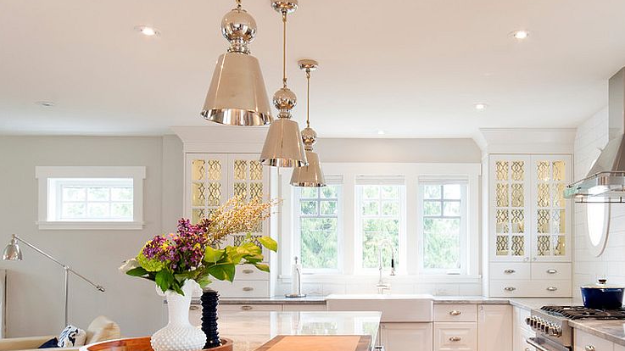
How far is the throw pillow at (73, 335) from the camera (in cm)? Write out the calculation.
Endpoints: (56, 337), (86, 337)
Actual span ≈ 22.6 cm
Span in pixels = 86 − 56 = 30 px
Focal length ≈ 580 px
Depth = focal length × actual span / span in pixels = 580 × 22.6 / 30 = 436.9 cm
